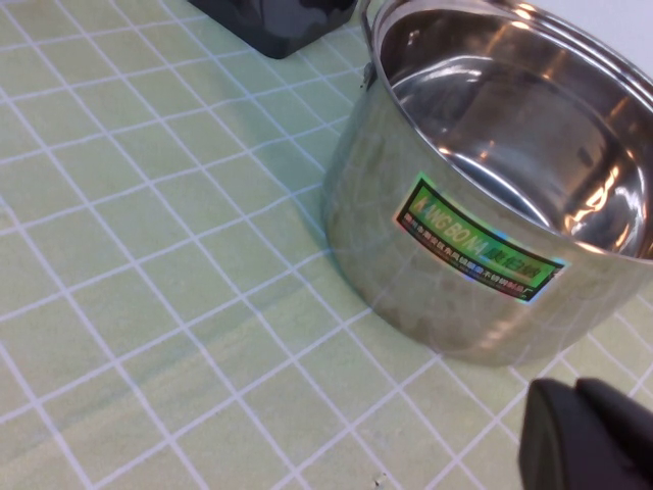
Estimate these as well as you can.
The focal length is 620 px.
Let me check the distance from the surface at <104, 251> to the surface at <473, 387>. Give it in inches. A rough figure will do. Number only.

9

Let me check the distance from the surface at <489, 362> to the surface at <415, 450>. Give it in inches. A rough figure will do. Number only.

3

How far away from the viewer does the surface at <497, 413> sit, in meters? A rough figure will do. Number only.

0.38

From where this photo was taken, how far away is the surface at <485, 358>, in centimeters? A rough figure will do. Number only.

38

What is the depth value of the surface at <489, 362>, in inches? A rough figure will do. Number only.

15

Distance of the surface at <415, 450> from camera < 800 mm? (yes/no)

Yes.

